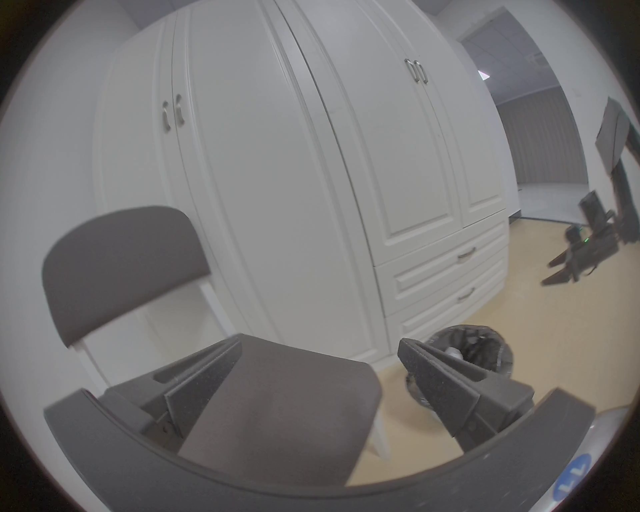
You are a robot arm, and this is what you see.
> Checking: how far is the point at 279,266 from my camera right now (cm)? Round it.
44 cm
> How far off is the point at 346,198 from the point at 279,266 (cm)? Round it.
24 cm
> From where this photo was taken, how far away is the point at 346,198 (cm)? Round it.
43 cm
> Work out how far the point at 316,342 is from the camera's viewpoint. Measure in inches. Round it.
20 in
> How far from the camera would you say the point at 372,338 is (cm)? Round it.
53 cm
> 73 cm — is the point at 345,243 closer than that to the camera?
yes
